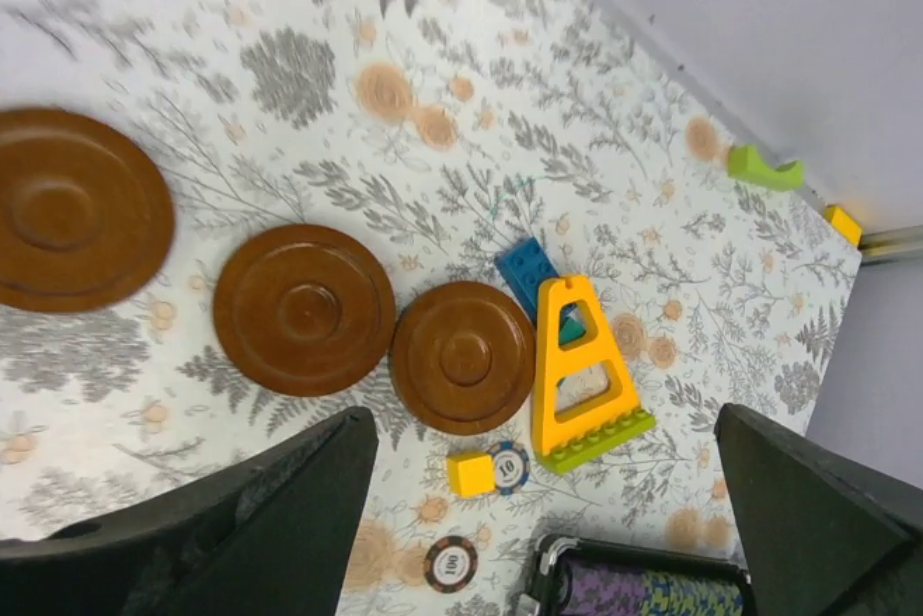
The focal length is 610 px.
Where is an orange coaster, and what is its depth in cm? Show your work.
Location: (462, 351)
Edges: (462, 282), (462, 434)
Span in pixels = 434 - 282 = 152 px
Real span ≈ 10.7 cm
Distance = focal length · real span / span in pixels = 610 · 10.7 / 152 = 42.9 cm
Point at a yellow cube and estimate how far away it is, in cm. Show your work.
Location: (470, 466)
Edges: (447, 477), (493, 471)
Span in pixels = √((493 - 447)² + (477 - 471)²) = 46 px
Real span ≈ 3.2 cm
Distance = focal length · real span / span in pixels = 610 · 3.2 / 46 = 42.4 cm
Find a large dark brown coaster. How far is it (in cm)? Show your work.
Location: (61, 213)
Edges: (61, 111), (61, 310)
Span in pixels = 310 - 111 = 199 px
Real span ≈ 10.6 cm
Distance = focal length · real span / span in pixels = 610 · 10.6 / 199 = 32.5 cm
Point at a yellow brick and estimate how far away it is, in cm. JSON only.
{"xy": [846, 225], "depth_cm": 66.8}
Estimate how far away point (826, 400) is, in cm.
65.9
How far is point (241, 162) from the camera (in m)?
0.373
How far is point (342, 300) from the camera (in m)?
0.392
